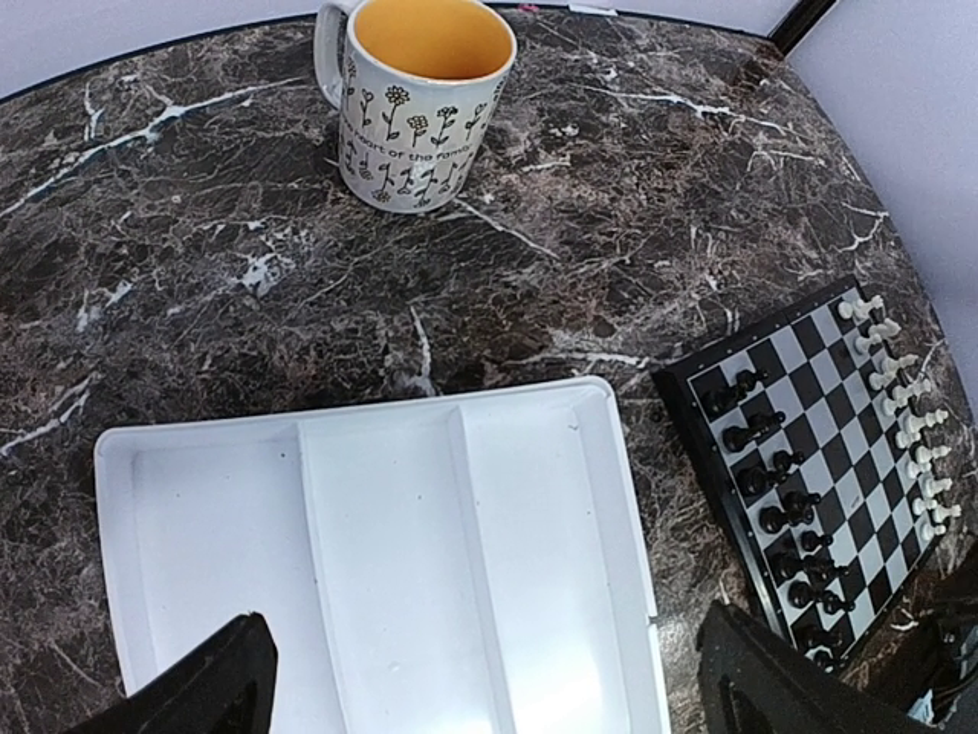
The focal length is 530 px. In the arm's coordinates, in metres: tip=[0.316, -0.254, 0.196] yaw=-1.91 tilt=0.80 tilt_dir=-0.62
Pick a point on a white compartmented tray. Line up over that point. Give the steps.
White compartmented tray: pixel (439, 557)
Spot straight below the gripper: (395, 585)
Offset right in the image ~ 0.023 m
Offset up in the image ~ 0.015 m
Image right, in the arm's axes = (cos(yaw), sin(yaw)) = (cos(-1.91), sin(-1.91)) = (-0.333, -0.943)
Image up, in the arm's axes = (-sin(yaw), cos(yaw)) = (0.943, -0.333)
Move = offset right * image right + offset up * image up = 0.023 * (-0.333, -0.943) + 0.015 * (0.943, -0.333) = (0.006, -0.027) m
Goal = tip + move = (0.316, -0.254) + (0.006, -0.027) = (0.322, -0.281) m
Length of the move = sqrt(0.006**2 + (-0.027)**2) = 0.028 m
Already lined up (within 0.02 m)? 0.028 >= 0.02, so no
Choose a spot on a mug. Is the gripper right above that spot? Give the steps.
Mug: pixel (416, 83)
Spot straight below the gripper: (395, 585)
Offset right in the image ~ -0.013 m (measured parallel to the ground, though from here the point appears right of the landing spot)
Offset up in the image ~ 0.216 m
Image right, in the arm's axes = (cos(yaw), sin(yaw)) = (cos(-1.91), sin(-1.91)) = (-0.333, -0.943)
Image up, in the arm's axes = (-sin(yaw), cos(yaw)) = (0.943, -0.333)
Move = offset right * image right + offset up * image up = -0.013 * (-0.333, -0.943) + 0.216 * (0.943, -0.333) = (0.208, -0.060) m
Goal = tip + move = (0.316, -0.254) + (0.208, -0.060) = (0.524, -0.314) m
Length of the move = sqrt(0.208**2 + (-0.060)**2) = 0.216 m
Lined up (within 0.02 m)? 0.216 >= 0.02, so no
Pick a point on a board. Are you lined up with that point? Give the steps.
Board: pixel (844, 435)
Spot straight below the gripper: (395, 585)
Offset right in the image ~ 0.345 m
Offset up in the image ~ 0.081 m
Image right, in the arm's axes = (cos(yaw), sin(yaw)) = (cos(-1.91), sin(-1.91)) = (-0.333, -0.943)
Image up, in the arm's axes = (-sin(yaw), cos(yaw)) = (0.943, -0.333)
Move = offset right * image right + offset up * image up = 0.345 * (-0.333, -0.943) + 0.081 * (0.943, -0.333) = (-0.039, -0.352) m
Goal = tip + move = (0.316, -0.254) + (-0.039, -0.352) = (0.277, -0.606) m
Length of the move = sqrt((-0.039)**2 + (-0.352)**2) = 0.354 m
Lined up (within 0.02 m)? 0.354 >= 0.02, so no
